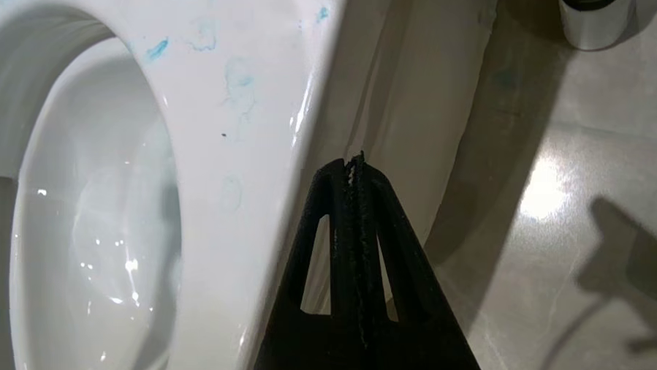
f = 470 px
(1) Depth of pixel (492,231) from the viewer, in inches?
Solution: Close to 22.1 inches.
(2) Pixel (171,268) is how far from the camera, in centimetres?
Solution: It's roughly 44.7 centimetres from the lens.
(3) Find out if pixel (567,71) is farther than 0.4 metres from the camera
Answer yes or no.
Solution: yes
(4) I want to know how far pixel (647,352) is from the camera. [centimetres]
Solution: 48.3 centimetres, roughly.
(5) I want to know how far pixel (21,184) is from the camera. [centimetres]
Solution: The depth is 41.8 centimetres.
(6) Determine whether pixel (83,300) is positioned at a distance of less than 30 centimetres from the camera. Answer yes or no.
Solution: no
